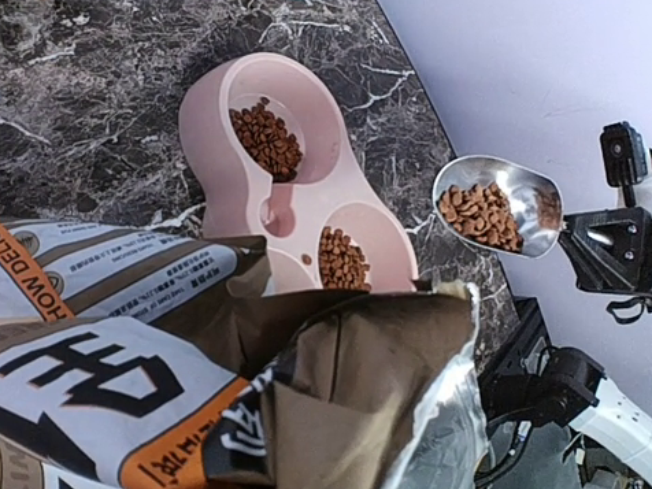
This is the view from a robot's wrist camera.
viewer distance to point [575, 323]: 71 centimetres.
point [567, 354] vs point [276, 221] farther: Point [567, 354].
range to point [647, 103]: 51 centimetres.
point [633, 274] z-depth: 31 centimetres.
farther from lens, point [396, 460] or point [370, 259]: Point [370, 259].
